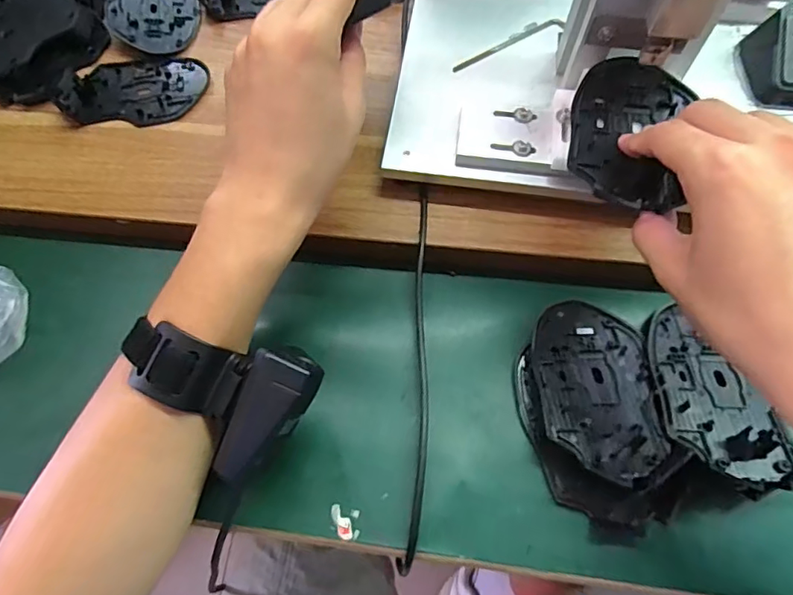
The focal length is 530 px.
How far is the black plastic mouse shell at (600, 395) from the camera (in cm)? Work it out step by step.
Opposite edges: (573, 300), (625, 488)
Real size ≈ 11.7 cm
Apparent size = √((625 − 573)² + (488 − 300)²) = 195 px
Depth = focal length × real size ÷ apparent size = 530 × 11.7 ÷ 195 = 31.8 cm
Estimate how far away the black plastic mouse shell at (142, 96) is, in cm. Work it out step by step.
Opposite edges: (54, 98), (207, 89)
Real size ≈ 12.5 cm
Apparent size = √((207 − 54)² + (98 − 89)²) = 153 px
Depth = focal length × real size ÷ apparent size = 530 × 12.5 ÷ 153 = 43.3 cm
